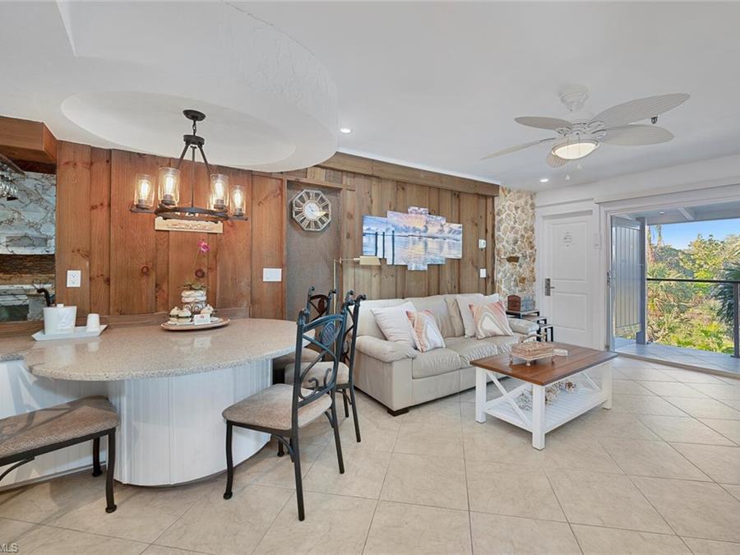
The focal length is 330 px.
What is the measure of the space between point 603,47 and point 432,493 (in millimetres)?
2687

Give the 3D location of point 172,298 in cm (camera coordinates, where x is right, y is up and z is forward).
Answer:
(-163, -18, 280)

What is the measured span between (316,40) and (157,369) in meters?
1.84

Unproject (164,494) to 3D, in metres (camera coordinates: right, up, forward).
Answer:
(-1.12, -1.19, 1.85)

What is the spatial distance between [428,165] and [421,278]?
1.41 m

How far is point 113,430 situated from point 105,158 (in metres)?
2.04

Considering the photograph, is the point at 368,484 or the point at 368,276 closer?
the point at 368,484

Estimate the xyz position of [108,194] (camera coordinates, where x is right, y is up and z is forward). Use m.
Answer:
(-2.00, 0.64, 2.60)

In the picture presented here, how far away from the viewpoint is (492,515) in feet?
5.37

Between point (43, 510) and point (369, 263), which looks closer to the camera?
point (43, 510)

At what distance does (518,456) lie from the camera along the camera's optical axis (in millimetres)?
2151

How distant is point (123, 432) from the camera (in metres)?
1.84

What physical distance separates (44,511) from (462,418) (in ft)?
8.58

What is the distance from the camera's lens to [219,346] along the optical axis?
1848 millimetres

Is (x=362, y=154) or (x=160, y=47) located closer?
(x=160, y=47)

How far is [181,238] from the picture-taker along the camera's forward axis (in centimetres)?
283

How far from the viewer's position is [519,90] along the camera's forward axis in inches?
89.0

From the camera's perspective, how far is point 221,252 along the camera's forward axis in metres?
2.96

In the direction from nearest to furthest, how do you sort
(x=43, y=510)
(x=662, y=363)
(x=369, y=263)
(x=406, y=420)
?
(x=43, y=510) → (x=406, y=420) → (x=369, y=263) → (x=662, y=363)

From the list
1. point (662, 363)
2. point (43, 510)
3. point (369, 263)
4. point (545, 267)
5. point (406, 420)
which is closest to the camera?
point (43, 510)

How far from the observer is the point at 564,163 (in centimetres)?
276

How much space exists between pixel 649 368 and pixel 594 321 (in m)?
0.84

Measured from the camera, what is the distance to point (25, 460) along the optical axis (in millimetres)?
1569
